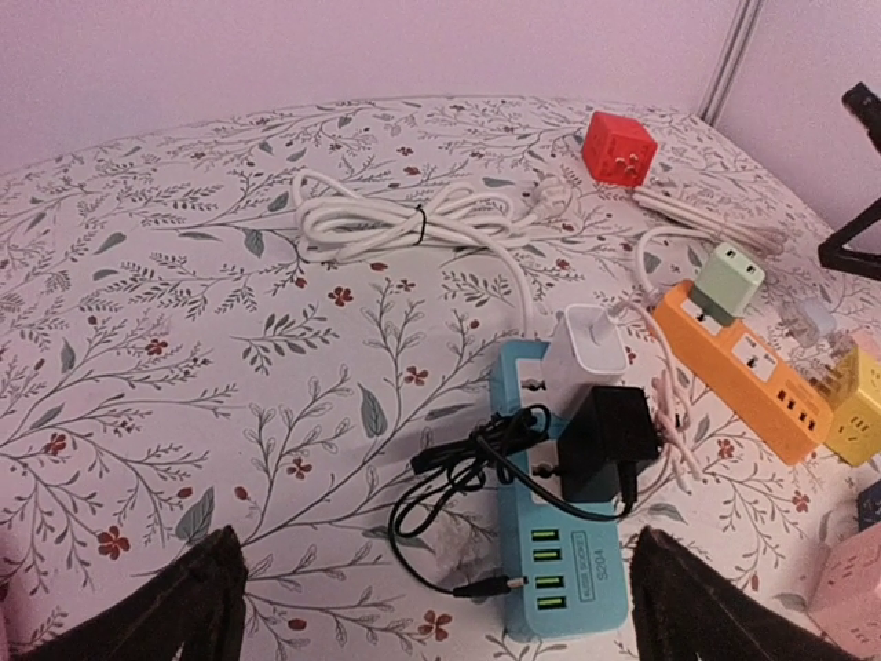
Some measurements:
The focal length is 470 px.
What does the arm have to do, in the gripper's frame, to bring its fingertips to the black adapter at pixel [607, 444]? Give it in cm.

right by 7 centimeters; down by 3 centimeters; forward by 7 centimeters

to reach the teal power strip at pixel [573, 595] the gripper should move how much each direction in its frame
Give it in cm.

right by 6 centimeters; down by 9 centimeters; forward by 4 centimeters

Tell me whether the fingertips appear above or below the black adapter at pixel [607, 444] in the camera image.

below

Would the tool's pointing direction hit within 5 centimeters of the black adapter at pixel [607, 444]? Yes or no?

no

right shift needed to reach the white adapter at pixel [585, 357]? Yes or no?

yes

